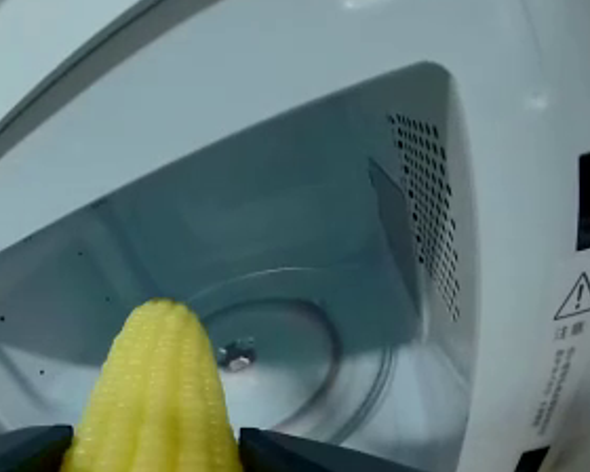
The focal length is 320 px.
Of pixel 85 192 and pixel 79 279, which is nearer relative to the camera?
pixel 85 192

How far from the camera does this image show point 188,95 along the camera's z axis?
0.060 m

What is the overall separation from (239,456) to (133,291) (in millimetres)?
337

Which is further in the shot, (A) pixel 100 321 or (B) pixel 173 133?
(A) pixel 100 321

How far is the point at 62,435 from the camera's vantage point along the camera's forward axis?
0.188ft

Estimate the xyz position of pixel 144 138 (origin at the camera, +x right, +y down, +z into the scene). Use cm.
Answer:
(-3.1, -2.2, 6.3)

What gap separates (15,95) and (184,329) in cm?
9.3

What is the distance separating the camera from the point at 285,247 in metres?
0.361

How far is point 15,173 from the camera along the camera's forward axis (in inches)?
2.56

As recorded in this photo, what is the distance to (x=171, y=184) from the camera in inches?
13.62

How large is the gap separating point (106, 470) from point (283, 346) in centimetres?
21.7

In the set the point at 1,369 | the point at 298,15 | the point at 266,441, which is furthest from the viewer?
the point at 1,369

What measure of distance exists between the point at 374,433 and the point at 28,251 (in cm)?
31.3

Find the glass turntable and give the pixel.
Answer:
(308,348)

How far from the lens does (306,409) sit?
0.199 metres

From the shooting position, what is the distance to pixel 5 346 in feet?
0.579

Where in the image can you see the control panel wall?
(578, 277)

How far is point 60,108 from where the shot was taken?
5.9 centimetres

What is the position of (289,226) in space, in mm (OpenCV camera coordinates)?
(-5, -10, 357)
